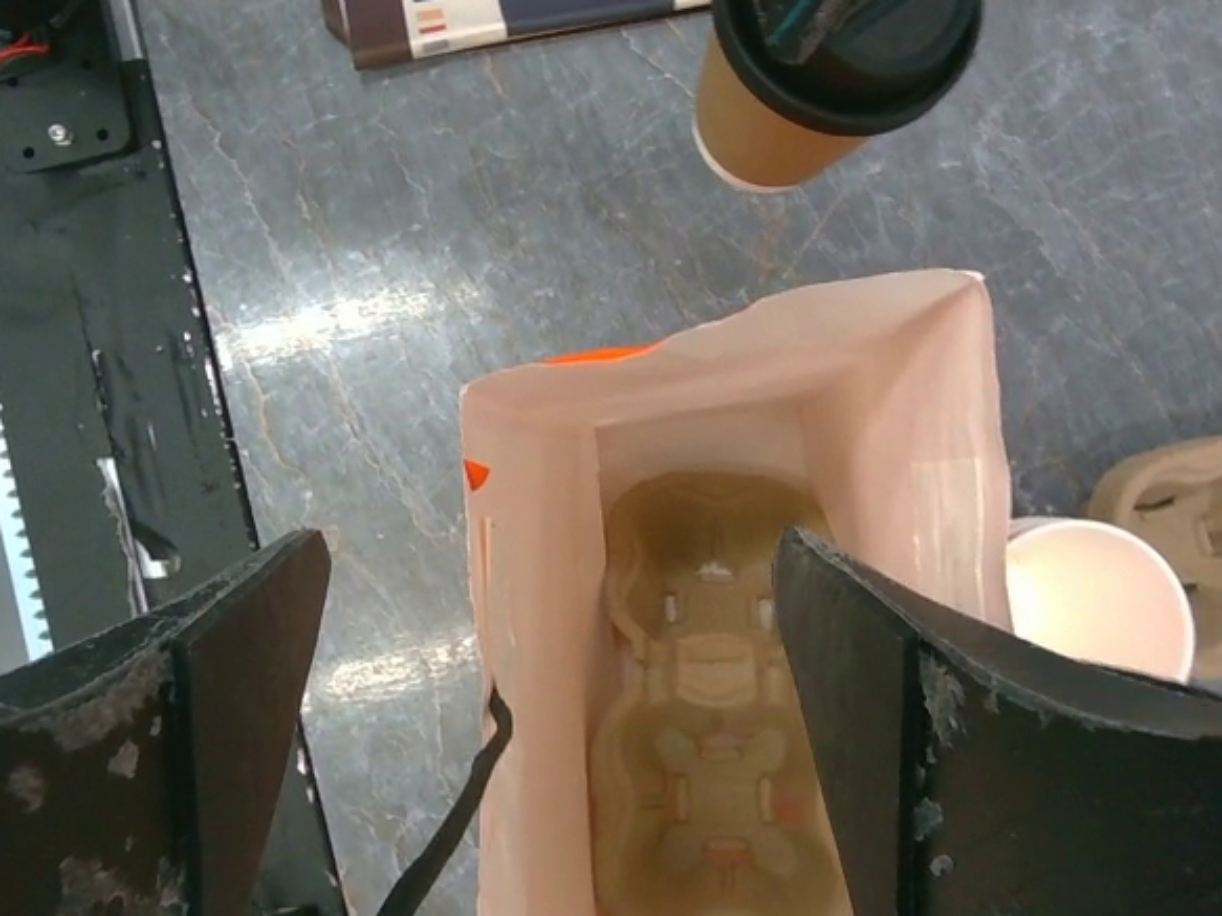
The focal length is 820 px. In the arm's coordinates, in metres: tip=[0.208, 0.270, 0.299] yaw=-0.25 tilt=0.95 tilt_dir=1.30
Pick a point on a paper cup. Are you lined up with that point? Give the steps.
Paper cup: at (1097, 596)
Going straight down, the gripper lands at: (545, 526)
Gap right in the image ≈ 0.239 m
Gap up in the image ≈ -0.032 m
Image right, in the arm's axes = (cos(yaw), sin(yaw)) = (cos(-0.25), sin(-0.25)) = (0.969, -0.247)
Image up, in the arm's axes = (-sin(yaw), cos(yaw)) = (0.247, 0.969)
Move = gap right × image right + gap up × image up = 0.239 × (0.969, -0.247) + (-0.032) × (0.247, 0.969) = (0.224, -0.090) m
Target = tip + move = (0.208, 0.270) + (0.224, -0.090) = (0.432, 0.180) m
Distance to move = √(0.224² + (-0.090)²) = 0.241 m
Lined up (within 0.02 m)? 0.241 ≥ 0.02, so no
